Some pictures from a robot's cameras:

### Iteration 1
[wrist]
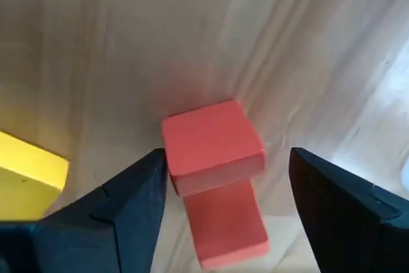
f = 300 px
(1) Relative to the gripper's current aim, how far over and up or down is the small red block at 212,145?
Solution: Left by 0.007 m, up by 0.010 m

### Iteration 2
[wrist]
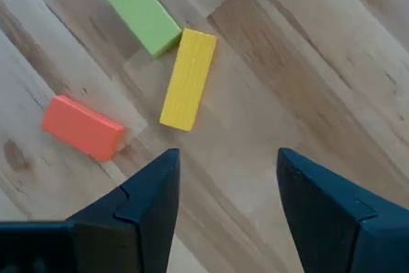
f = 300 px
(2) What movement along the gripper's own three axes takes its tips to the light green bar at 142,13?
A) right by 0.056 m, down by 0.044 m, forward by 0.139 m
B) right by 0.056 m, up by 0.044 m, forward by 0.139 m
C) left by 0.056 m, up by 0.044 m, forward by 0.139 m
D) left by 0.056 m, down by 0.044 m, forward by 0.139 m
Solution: C) left by 0.056 m, up by 0.044 m, forward by 0.139 m
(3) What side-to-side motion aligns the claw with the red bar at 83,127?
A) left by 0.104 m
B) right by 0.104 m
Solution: A) left by 0.104 m

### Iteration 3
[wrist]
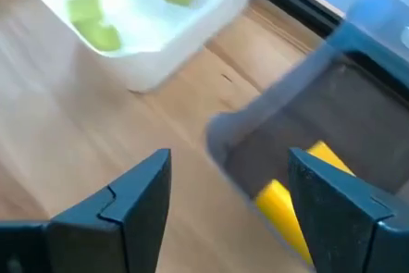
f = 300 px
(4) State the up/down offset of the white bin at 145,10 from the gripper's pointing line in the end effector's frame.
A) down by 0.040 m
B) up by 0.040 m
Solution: B) up by 0.040 m
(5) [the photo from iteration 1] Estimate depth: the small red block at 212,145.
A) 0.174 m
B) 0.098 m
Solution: B) 0.098 m

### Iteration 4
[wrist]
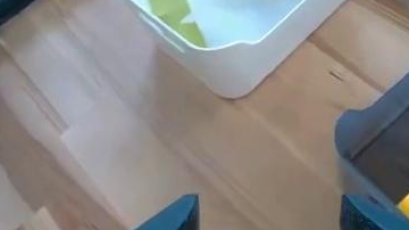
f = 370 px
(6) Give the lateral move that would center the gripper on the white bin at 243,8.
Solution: Left by 0.006 m

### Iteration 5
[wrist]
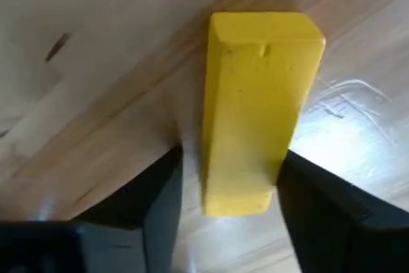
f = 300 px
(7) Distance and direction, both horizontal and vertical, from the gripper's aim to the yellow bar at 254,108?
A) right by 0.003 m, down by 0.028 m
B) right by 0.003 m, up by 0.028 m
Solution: B) right by 0.003 m, up by 0.028 m
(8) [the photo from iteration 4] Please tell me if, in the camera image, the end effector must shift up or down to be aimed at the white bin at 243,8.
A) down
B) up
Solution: B) up
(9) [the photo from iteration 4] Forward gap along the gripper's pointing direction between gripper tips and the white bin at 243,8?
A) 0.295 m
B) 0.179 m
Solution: A) 0.295 m
